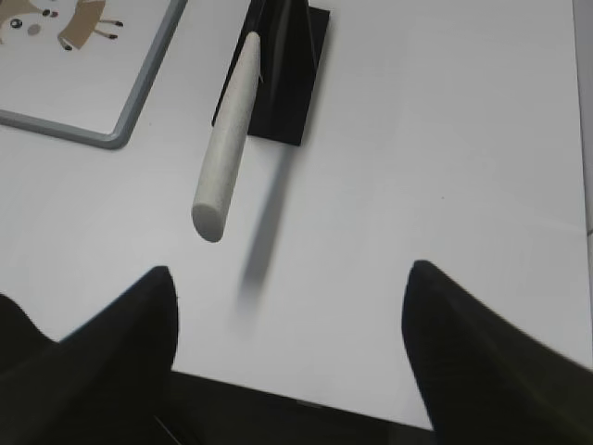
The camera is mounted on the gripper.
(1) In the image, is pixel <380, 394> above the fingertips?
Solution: No.
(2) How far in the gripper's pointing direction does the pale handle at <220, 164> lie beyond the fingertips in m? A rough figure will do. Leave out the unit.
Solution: 0.14
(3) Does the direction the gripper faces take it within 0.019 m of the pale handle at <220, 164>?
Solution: No.
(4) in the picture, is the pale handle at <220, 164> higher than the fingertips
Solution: Yes.
